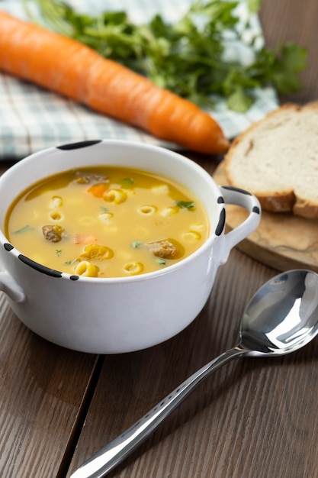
[request] Next, the distance between the bowl handle at (246, 224) and the spoon handle at (149, 422).
Options: 11.1cm | 5.4cm
[reply] 11.1cm
[request] how far is it the spot at (249, 404) to the beef chunk in soup at (163, 249)
Options: 1.9cm | 8.4cm | 4.0cm | 17.6cm
[reply] 8.4cm
[request] Report the point-to-point distance between the spot at (67, 356) and the spot at (216, 153).
Options: 37.3cm | 21.5cm
[reply] 21.5cm
[request] Say the depth of the bowl handle at (246, 224).
Options: 47.0cm | 12.8cm | 6.7cm | 24.5cm
[reply] 47.0cm
